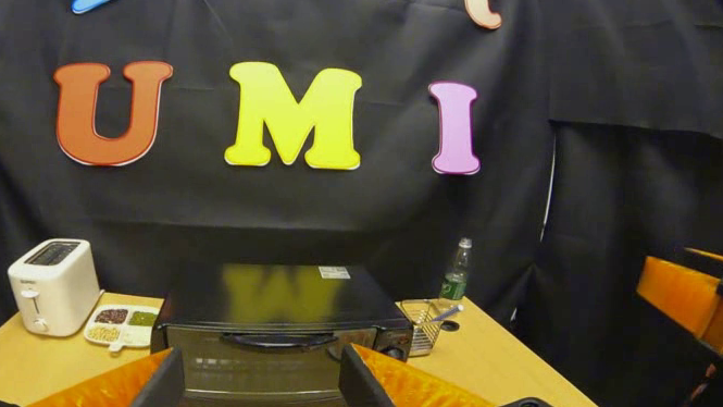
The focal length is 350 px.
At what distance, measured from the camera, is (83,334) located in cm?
41.5

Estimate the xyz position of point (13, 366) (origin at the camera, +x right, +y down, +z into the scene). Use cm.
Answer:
(-49.3, 29.2, 26.0)

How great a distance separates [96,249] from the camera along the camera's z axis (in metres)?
0.623

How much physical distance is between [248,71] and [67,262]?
612 millimetres

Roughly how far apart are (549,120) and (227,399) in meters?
1.148

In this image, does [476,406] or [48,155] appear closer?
[476,406]

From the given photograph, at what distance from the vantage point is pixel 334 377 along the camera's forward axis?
1.318 ft

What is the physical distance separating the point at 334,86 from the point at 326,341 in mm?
681

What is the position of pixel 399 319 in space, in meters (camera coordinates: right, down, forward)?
(0.050, 0.152, 0.389)

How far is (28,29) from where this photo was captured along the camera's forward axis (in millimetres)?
437

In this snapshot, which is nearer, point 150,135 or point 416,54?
point 150,135

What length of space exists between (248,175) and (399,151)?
382mm

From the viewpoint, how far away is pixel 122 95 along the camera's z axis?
2.003ft

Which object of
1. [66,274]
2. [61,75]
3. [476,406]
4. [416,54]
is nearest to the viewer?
[476,406]

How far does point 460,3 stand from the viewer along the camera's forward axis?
88.0cm

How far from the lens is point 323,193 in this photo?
83.4cm

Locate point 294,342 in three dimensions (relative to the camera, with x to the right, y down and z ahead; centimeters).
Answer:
(-6.5, 16.9, 34.0)

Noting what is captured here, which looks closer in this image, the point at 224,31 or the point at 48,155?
the point at 48,155

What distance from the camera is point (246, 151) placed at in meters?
0.753

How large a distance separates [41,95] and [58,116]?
0.272ft

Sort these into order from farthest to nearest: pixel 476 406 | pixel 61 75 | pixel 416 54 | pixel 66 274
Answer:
1. pixel 416 54
2. pixel 61 75
3. pixel 66 274
4. pixel 476 406

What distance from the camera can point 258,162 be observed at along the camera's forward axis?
2.525ft

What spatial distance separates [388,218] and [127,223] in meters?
0.632
